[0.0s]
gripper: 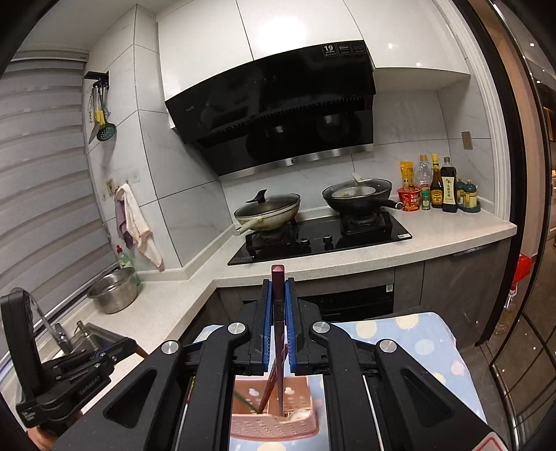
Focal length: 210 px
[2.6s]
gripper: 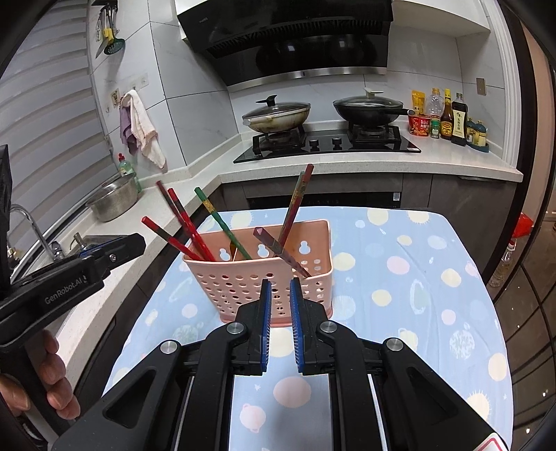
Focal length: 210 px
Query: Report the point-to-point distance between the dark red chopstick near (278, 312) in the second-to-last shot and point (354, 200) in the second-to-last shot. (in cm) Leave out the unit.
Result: 77.3
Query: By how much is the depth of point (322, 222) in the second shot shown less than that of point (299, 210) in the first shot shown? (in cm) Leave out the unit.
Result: 99.0
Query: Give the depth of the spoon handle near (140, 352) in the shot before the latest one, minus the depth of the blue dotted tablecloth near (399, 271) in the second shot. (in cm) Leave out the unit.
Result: -16.9
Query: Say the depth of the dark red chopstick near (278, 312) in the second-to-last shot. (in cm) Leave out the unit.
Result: 11.2
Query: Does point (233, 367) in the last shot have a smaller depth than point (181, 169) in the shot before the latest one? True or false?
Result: true
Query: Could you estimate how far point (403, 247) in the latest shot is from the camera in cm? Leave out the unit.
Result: 39.0
